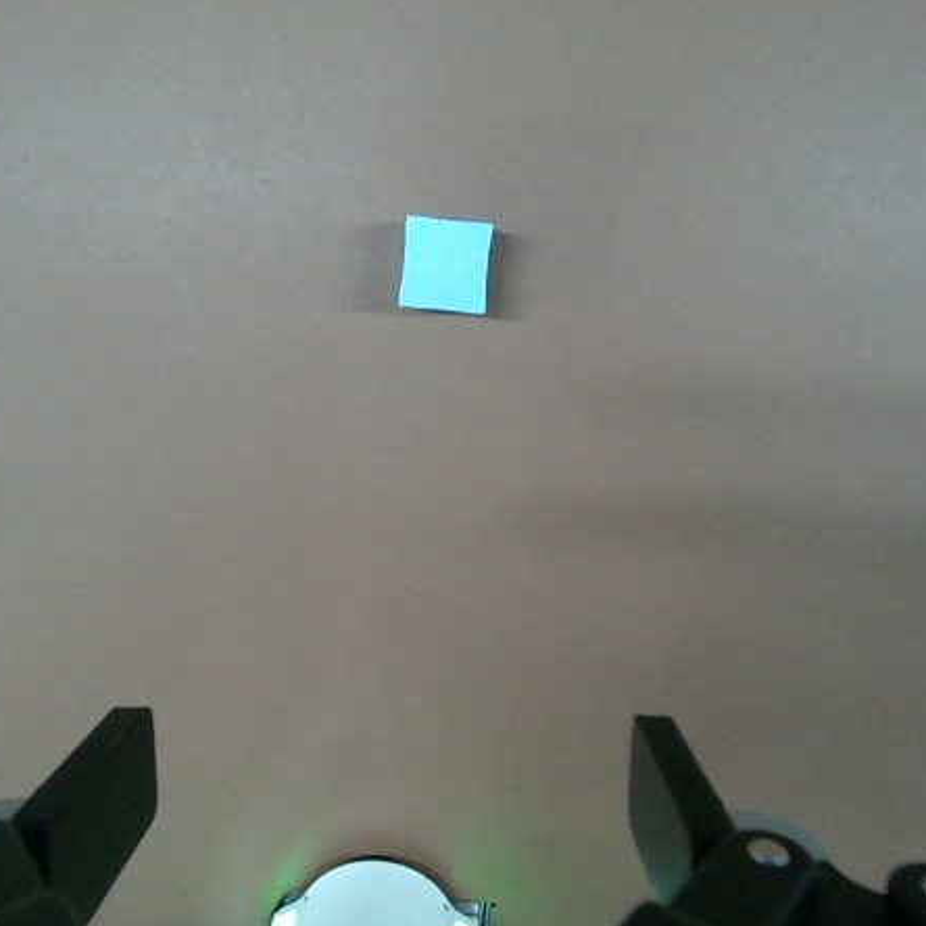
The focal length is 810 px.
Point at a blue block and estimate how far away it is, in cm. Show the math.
Position in the image: (445, 270)
Opposite edges: (442, 309), (450, 222)
Span in pixels = √((450 - 442)² + (309 - 222)²) = 87 px
Physical span ≈ 5.8 cm
Distance = focal length × physical span / span in pixels = 810 × 5.8 / 87 = 54.0 cm
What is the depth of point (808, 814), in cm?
69.2
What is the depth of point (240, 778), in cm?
70.3
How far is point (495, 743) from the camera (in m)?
0.688
